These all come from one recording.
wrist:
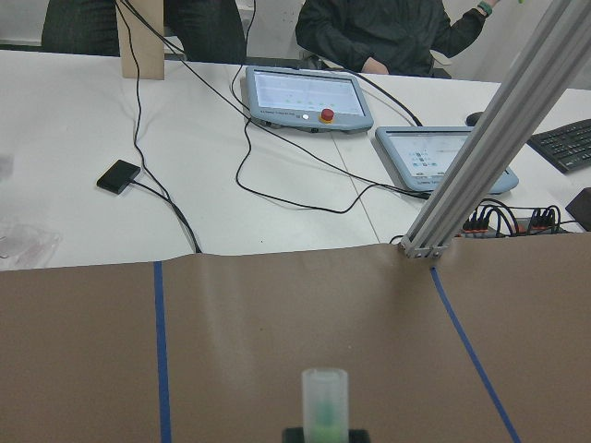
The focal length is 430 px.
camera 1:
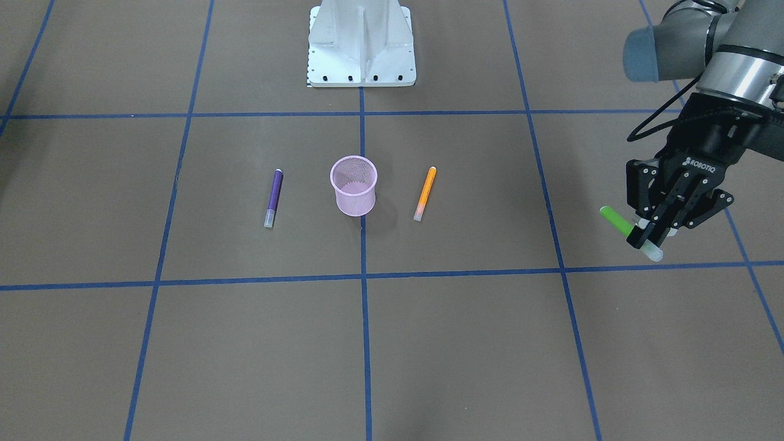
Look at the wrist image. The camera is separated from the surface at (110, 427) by 43.3 cm.
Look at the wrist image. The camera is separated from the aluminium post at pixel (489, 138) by 49.4 cm.
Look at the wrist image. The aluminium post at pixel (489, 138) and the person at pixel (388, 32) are 120.5 cm apart.
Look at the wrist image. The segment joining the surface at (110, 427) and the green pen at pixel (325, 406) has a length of 37.7 cm.
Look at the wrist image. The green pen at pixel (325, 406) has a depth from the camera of 14.6 cm.
